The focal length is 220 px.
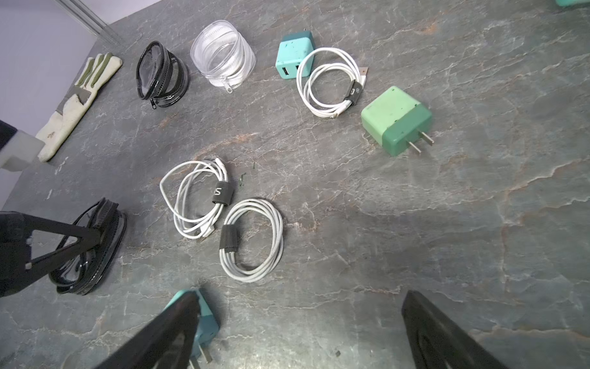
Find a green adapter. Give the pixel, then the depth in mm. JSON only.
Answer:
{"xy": [395, 121], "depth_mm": 183}

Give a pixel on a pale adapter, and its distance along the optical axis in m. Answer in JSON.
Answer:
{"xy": [295, 56], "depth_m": 0.259}

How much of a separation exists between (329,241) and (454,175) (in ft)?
0.387

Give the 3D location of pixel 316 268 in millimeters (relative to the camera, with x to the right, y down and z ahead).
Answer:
(19, 69, 193)

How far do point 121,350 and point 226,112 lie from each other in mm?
287

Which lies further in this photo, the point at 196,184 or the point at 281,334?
the point at 196,184

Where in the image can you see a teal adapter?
(203, 324)

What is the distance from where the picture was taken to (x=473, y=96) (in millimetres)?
194

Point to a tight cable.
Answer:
(253,240)

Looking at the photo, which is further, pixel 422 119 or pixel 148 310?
pixel 148 310

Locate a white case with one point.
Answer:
(223, 54)

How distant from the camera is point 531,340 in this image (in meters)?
0.132

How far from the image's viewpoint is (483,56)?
203 mm

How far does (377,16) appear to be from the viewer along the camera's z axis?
0.270 metres

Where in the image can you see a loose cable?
(192,201)

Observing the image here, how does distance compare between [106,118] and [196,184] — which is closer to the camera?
[196,184]

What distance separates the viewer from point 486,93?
19.1 cm

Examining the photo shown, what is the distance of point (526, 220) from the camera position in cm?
15.1

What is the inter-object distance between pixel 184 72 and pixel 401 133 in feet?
1.202

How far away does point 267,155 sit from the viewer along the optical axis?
0.844ft

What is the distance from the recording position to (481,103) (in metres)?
0.189

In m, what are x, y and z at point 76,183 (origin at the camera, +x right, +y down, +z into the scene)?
(-0.382, -0.001, 0.388)

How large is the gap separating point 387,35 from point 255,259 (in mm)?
281
